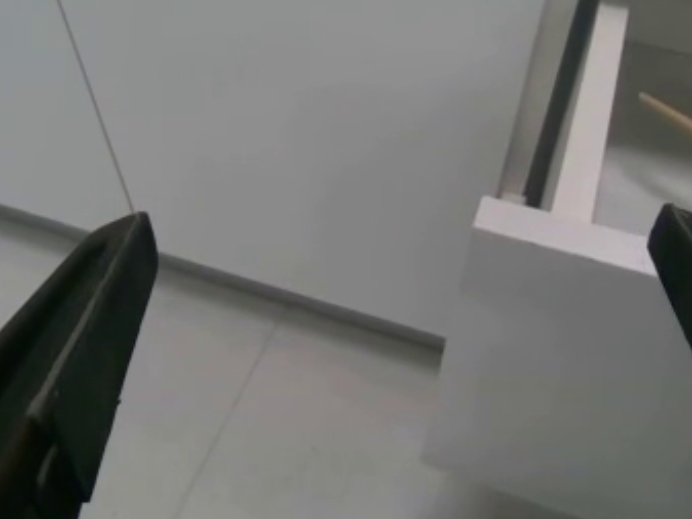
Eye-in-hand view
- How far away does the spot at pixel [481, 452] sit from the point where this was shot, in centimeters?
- ~37.2 cm.
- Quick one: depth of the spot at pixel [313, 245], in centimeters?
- ~65.6 cm.
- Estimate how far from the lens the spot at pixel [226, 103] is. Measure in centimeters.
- ~56.6 cm.
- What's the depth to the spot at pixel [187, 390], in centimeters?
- ~75.8 cm.
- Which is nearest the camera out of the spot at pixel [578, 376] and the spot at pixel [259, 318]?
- The spot at pixel [578, 376].
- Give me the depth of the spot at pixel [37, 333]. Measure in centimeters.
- ~9.3 cm.
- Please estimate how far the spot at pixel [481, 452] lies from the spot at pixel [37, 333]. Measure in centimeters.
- ~31.9 cm.
